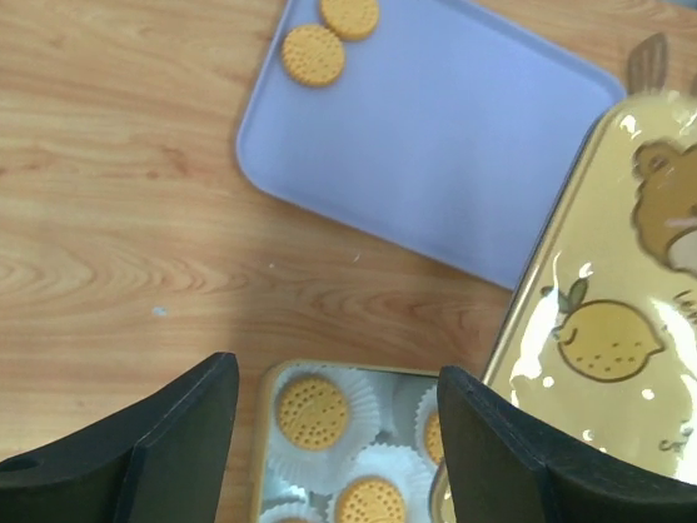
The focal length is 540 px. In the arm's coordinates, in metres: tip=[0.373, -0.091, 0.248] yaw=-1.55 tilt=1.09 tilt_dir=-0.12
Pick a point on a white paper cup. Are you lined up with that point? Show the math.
White paper cup: pixel (312, 469)
Going straight down, the gripper lands at: (252, 396)
Offset right in the picture ~ 0.040 m
Offset up in the picture ~ -0.048 m
Picture right, in the arm's axes = (cos(yaw), sin(yaw)) = (cos(-1.55), sin(-1.55)) = (0.021, -1.000)
Picture up, in the arm's axes = (-sin(yaw), cos(yaw)) = (1.000, 0.021)
Move = offset right * picture right + offset up * picture up = 0.040 * (0.021, -1.000) + (-0.048) * (1.000, 0.021) = (-0.047, -0.041) m
Goal = tip + move = (0.373, -0.091) + (-0.047, -0.041) = (0.326, -0.132) m
Distance to move = sqrt((-0.047)**2 + (-0.041)**2) = 0.062 m
Lined up (within 0.02 m)? 0.062 >= 0.02, so no
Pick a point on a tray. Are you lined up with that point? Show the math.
Tray: pixel (423, 150)
Going straight down, the gripper lands at: (252, 396)
Offset right in the picture ~ 0.125 m
Offset up in the picture ~ 0.194 m
Picture right, in the arm's axes = (cos(yaw), sin(yaw)) = (cos(-1.55), sin(-1.55)) = (0.021, -1.000)
Picture up, in the arm's axes = (-sin(yaw), cos(yaw)) = (1.000, 0.021)
Move = offset right * picture right + offset up * picture up = 0.125 * (0.021, -1.000) + 0.194 * (1.000, 0.021) = (0.197, -0.121) m
Goal = tip + move = (0.373, -0.091) + (0.197, -0.121) = (0.570, -0.212) m
Distance to move = sqrt(0.197**2 + (-0.121)**2) = 0.231 m
Lined up (within 0.02 m)? 0.231 >= 0.02, so no
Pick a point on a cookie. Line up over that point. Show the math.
Cookie: pixel (312, 49)
Going straight down, the gripper lands at: (252, 396)
Offset right in the picture ~ 0.030 m
Offset up in the picture ~ 0.257 m
Picture right, in the arm's axes = (cos(yaw), sin(yaw)) = (cos(-1.55), sin(-1.55)) = (0.021, -1.000)
Picture up, in the arm's axes = (-sin(yaw), cos(yaw)) = (1.000, 0.021)
Move = offset right * picture right + offset up * picture up = 0.030 * (0.021, -1.000) + 0.257 * (1.000, 0.021) = (0.258, -0.025) m
Goal = tip + move = (0.373, -0.091) + (0.258, -0.025) = (0.631, -0.116) m
Distance to move = sqrt(0.258**2 + (-0.025)**2) = 0.259 m
Lined up already (within 0.02 m)? 0.259 >= 0.02, so no
